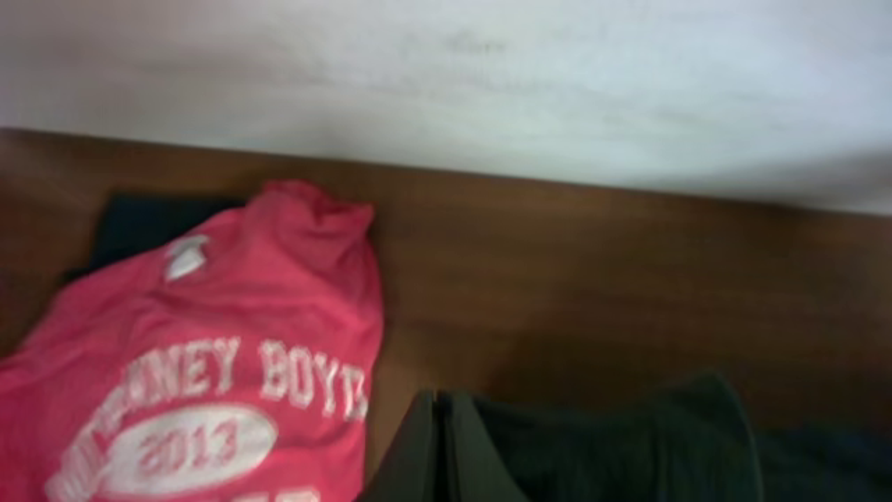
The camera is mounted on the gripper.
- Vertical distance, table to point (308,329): 0.035 m.
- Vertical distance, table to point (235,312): 0.032 m.
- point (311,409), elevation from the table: 0.030 m.
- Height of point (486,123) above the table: 0.083 m.
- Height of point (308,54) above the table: 0.148 m.
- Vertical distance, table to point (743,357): 0.000 m.
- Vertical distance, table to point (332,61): 0.142 m.
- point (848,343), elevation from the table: 0.000 m.
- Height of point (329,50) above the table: 0.153 m.
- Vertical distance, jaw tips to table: 0.303 m.
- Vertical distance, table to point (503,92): 0.124 m.
